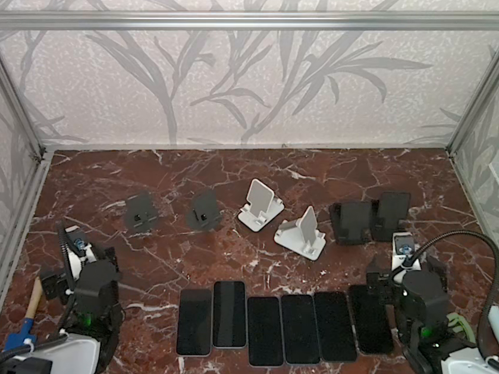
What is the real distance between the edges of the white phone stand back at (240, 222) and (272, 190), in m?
0.126
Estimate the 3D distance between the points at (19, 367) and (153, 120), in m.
0.834
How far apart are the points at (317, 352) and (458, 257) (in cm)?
42.3
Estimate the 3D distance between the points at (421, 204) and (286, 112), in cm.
42.9
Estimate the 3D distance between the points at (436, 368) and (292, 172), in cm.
64.7
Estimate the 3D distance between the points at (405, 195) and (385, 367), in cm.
37.9
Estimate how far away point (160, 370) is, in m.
0.858
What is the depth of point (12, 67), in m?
1.074
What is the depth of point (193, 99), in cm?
117.2
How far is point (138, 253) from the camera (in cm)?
103.4
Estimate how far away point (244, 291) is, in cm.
95.7
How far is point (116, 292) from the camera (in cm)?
72.0
